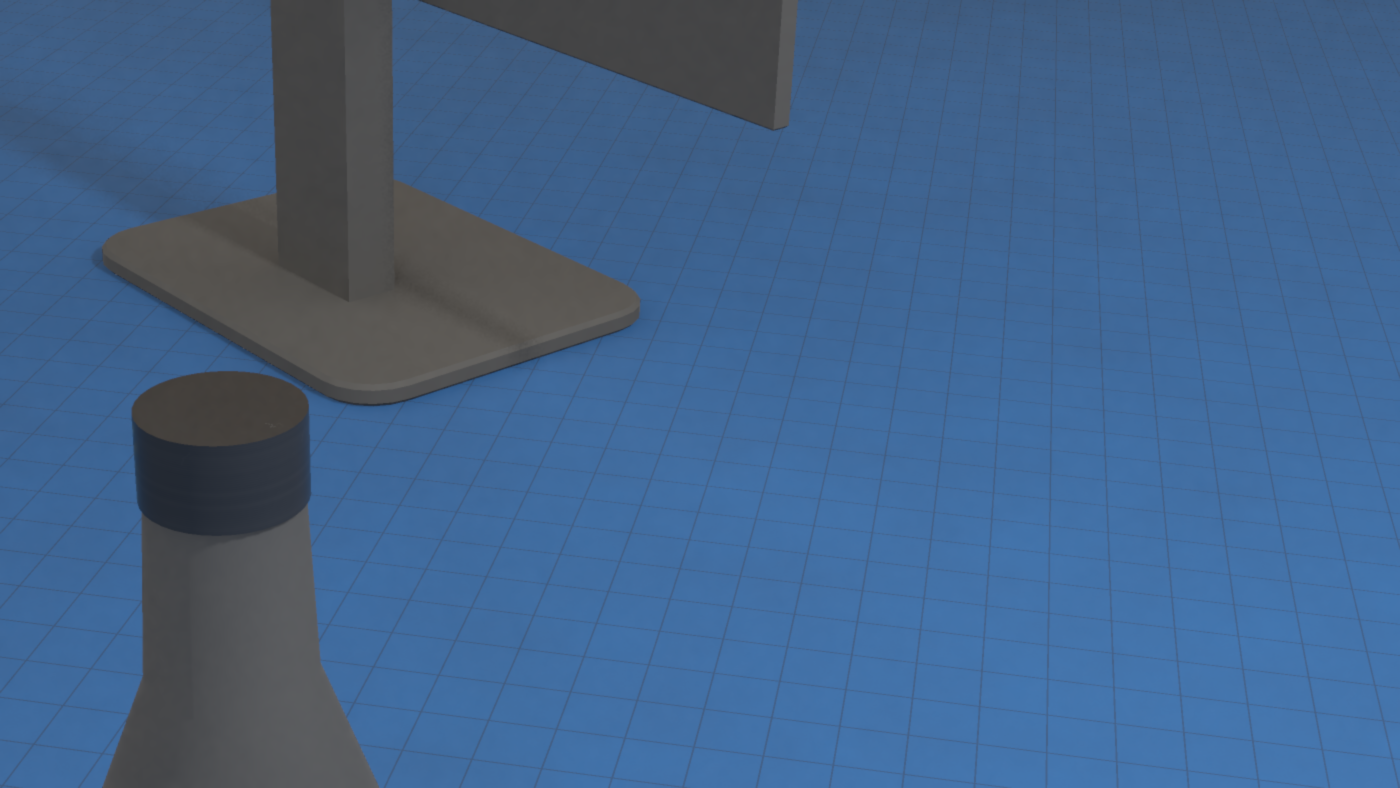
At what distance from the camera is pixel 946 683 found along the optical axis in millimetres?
741

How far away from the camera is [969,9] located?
1529 mm

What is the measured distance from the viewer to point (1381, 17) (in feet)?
5.14

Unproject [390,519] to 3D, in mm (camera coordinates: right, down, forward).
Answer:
(-116, 47, 824)

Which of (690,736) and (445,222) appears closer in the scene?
(690,736)

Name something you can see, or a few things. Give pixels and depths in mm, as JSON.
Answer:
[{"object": "monitor", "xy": [445, 256], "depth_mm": 1038}]

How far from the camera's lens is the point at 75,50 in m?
1.33

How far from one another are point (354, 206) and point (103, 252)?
0.460ft

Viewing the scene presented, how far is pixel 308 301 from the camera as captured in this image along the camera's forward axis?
3.219 ft

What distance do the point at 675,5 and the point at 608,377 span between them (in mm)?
192

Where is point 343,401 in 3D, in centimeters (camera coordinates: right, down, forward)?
(-14.7, 0.3, 91.0)

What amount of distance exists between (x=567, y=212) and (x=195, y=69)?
31.4 centimetres

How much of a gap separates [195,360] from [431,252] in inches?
5.64

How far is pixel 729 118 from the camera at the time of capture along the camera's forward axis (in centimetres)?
128.1

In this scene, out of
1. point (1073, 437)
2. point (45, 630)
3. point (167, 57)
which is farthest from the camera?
point (167, 57)

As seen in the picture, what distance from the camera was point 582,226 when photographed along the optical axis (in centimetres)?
111.1

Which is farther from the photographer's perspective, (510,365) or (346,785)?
(510,365)

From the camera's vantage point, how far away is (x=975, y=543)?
0.83 m
